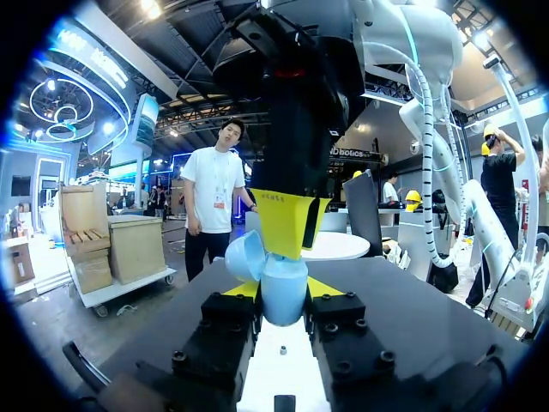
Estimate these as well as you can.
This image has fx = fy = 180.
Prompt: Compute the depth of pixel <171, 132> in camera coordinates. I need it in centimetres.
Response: Looks like 510.7 cm.

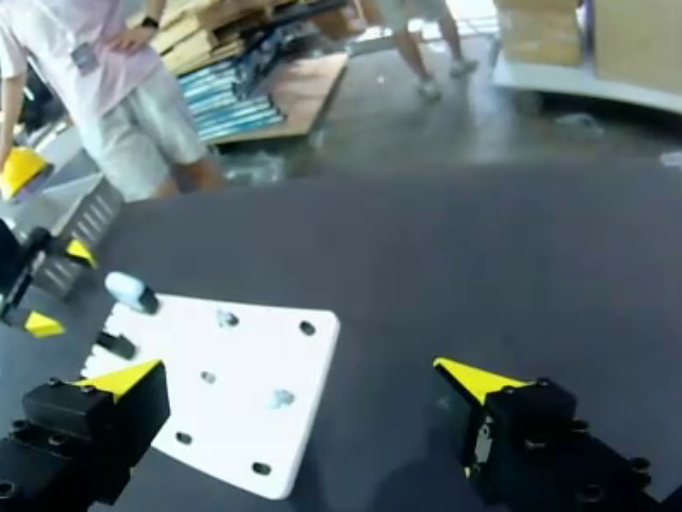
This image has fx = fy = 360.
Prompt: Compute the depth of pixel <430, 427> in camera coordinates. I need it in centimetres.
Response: Looks like 22.5 cm.

